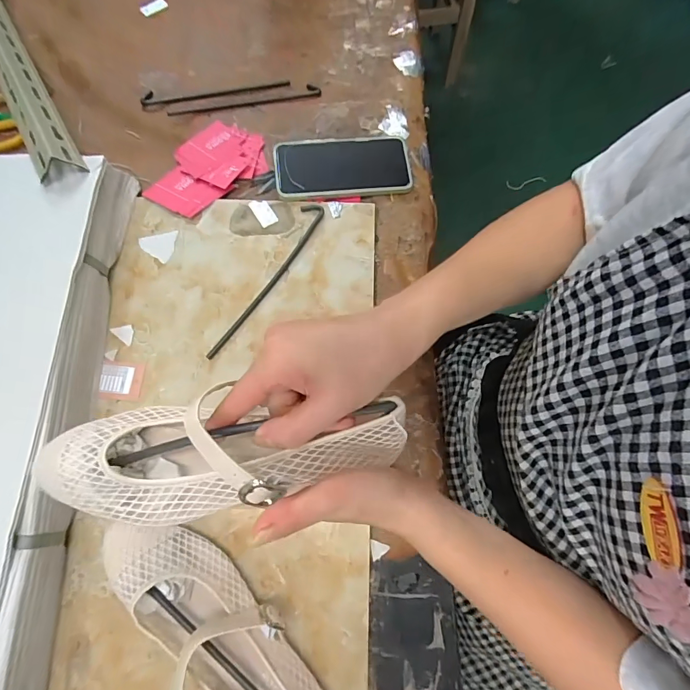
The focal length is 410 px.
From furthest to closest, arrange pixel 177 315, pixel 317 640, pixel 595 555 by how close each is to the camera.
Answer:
pixel 177 315, pixel 317 640, pixel 595 555

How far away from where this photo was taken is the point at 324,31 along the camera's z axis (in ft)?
2.076

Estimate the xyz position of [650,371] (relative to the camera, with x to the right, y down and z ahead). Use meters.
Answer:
(0.154, 0.013, 0.208)

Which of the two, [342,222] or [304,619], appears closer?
[304,619]

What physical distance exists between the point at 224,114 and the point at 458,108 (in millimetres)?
1256

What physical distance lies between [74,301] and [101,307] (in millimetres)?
28

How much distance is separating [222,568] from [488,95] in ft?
5.668

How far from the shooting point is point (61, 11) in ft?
2.081

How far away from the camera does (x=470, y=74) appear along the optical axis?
1444mm

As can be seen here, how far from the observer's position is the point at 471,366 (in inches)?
18.88

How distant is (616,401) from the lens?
223mm

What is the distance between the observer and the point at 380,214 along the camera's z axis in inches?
19.73

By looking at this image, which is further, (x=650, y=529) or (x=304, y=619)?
(x=304, y=619)

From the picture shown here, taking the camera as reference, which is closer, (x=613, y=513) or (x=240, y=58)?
(x=613, y=513)

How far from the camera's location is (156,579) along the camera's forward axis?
33.4 centimetres

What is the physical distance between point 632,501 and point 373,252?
13.55 inches

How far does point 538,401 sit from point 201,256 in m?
0.383

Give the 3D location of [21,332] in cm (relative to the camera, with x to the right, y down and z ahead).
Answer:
(-35.2, -1.4, 44.8)

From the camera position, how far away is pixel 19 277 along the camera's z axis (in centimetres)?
44.4

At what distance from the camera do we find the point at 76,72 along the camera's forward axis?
1.954 ft

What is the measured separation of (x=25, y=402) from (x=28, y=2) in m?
0.627

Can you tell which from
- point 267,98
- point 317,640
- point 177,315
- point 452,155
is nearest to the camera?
point 317,640

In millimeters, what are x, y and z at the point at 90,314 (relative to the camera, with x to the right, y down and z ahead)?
(-265, -32, 429)
